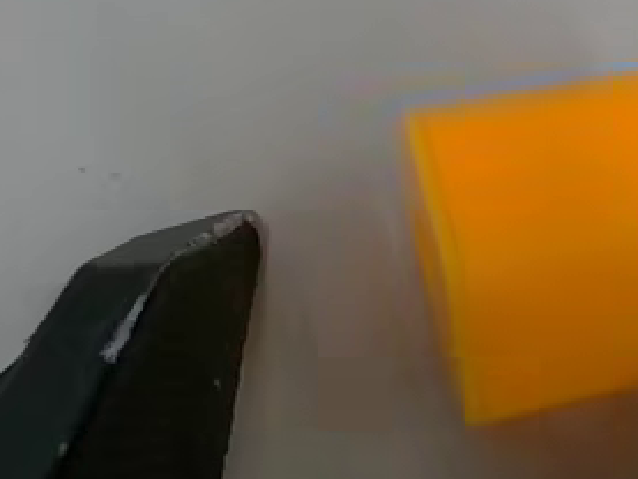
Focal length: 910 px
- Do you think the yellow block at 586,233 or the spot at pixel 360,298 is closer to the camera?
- Going with the yellow block at 586,233.
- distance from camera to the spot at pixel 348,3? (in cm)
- Approximately 12.4 centimeters.
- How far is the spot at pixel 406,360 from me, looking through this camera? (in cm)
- Approximately 10.3 centimeters.
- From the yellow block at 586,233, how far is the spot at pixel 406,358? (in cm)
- It comes to 3.1 centimeters.
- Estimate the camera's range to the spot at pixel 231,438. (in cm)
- Close to 10.2 centimeters.
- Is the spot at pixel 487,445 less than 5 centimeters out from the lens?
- no
